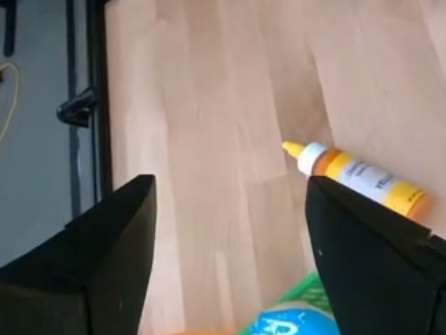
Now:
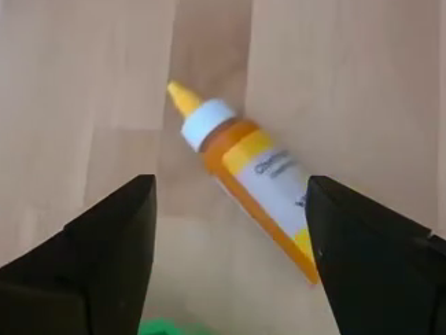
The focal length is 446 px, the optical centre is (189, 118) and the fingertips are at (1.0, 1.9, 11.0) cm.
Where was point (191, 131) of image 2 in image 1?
[303, 165]
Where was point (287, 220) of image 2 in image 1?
[374, 197]
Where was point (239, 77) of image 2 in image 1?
[325, 126]
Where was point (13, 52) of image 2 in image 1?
[181, 156]
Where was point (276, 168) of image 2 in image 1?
[359, 170]
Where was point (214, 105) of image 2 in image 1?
[312, 146]
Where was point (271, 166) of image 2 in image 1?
[356, 170]
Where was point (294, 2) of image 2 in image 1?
[344, 70]
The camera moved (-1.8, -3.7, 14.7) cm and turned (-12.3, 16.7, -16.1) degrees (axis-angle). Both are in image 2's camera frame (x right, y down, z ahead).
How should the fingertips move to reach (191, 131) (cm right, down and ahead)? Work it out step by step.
Same point in image 1: (303, 165)
Lens distortion: small
Corrected for the turn = (303, 165) rotated by (12.3, -16.7, 16.1) degrees = (168, 80)
Disparity in y = 80 - 131 = -51 px
Pixels from centre = 80 - 118 = -38 px
Depth = (focal length × move down - pixels from centre × move ahead) / disparity = (446 × (-3.7) - (-38) × 14.7) / (-51) = (-1650.2 - (-558.6)) / (-51) = -1091.6 / (-51) = 21.4 cm
Right of the camera = (x - centre x) × depth / focal length = (191 - 189) × 21.4 / 446 = 0.1 cm
Down from the camera = (y - centre y) × depth / focal length = (131 - 118) × 21.4 / 446 = 0.6 cm
From the fingertips = (right, down, depth) - fingertips = (0.1, 0.6, 21.4) - (1.0, 1.9, 11.0) = (-0.9, -1.3, 10.4) cm
Between the fingers? no
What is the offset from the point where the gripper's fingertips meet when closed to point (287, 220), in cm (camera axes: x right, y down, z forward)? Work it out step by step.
Same point in image 1: (374, 197)
Lens distortion: small
Corrected for the turn = (374, 197) rotated by (12.3, -16.7, 16.1) degrees = (220, 126)
Disparity in y = 126 - 220 = -94 px
Pixels from centre = 126 - 118 = 8 px
Depth = (focal length × move down - pixels from centre × move ahead) / disparity = (446 × (-3.7) - 8 × 14.7) / (-94) = (-1650.2 - 117.6) / (-94) = -1767.8 / (-94) = 18.8 cm
Right of the camera = (x - centre x) × depth / focal length = (287 - 189) × 18.8 / 446 = 4.1 cm
Down from the camera = (y - centre y) × depth / focal length = (220 - 118) × 18.8 / 446 = 4.3 cm
From the fingertips = (right, down, depth) - fingertips = (4.1, 4.3, 18.8) - (1.0, 1.9, 11.0) = (3.1, 2.4, 7.8) cm
Between the fingers? no
